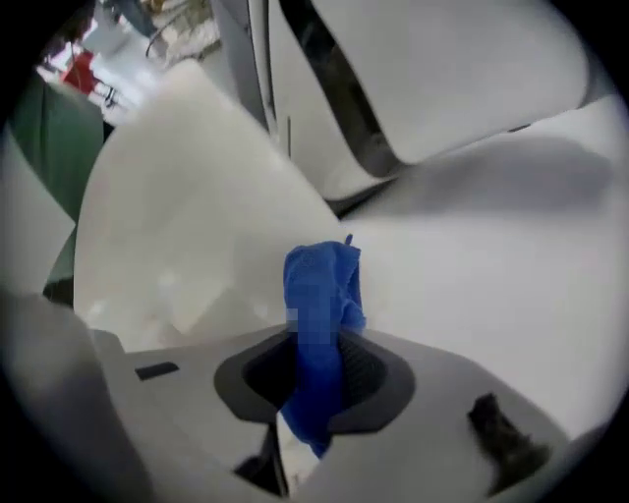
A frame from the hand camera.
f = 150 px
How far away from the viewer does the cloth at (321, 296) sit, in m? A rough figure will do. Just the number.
0.10
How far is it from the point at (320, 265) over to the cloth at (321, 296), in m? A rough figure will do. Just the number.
0.02
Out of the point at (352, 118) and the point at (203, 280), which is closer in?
point at (203, 280)
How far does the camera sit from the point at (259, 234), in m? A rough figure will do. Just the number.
0.13
